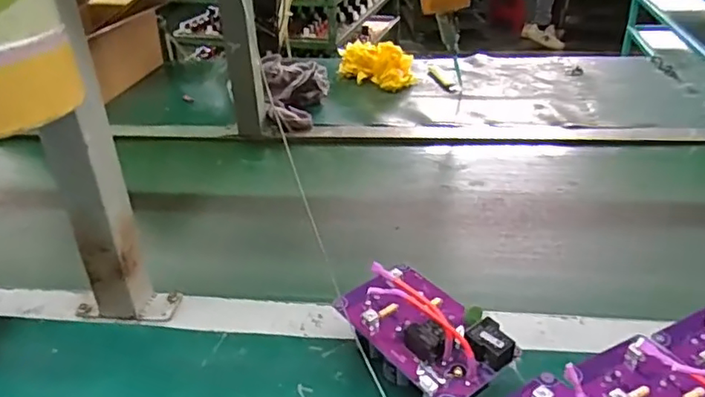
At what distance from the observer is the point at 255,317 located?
560 mm

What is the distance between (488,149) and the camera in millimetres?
856

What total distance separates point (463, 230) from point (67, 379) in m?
0.445

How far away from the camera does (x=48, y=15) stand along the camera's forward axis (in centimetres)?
36.7

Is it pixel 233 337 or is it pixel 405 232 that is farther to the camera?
pixel 405 232

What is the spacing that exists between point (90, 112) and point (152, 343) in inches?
8.60

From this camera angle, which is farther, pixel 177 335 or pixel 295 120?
pixel 295 120

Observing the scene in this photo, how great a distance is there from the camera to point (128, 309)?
0.561 meters

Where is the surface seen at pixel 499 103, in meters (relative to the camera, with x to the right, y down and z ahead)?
(0.264, -0.170, 1.024)

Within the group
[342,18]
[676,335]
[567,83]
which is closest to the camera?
[676,335]

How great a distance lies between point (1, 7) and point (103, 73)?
34.23 inches

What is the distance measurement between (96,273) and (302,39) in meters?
1.240

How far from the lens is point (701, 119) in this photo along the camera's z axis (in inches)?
35.88

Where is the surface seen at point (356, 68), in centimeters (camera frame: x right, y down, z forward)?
(0.8, -26.5, 116.7)

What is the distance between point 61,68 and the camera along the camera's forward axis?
38.1 cm

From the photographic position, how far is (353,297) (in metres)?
0.493

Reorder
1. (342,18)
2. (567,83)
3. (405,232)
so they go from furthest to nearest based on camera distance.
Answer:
1. (342,18)
2. (567,83)
3. (405,232)

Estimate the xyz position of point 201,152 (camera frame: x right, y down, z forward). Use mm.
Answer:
(-234, -71, 887)

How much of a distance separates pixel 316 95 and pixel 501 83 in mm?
359

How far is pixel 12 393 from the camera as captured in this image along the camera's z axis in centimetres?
49.3

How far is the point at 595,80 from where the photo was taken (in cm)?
110.8

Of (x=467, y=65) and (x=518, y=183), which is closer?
(x=518, y=183)

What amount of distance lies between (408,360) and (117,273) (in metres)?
0.289
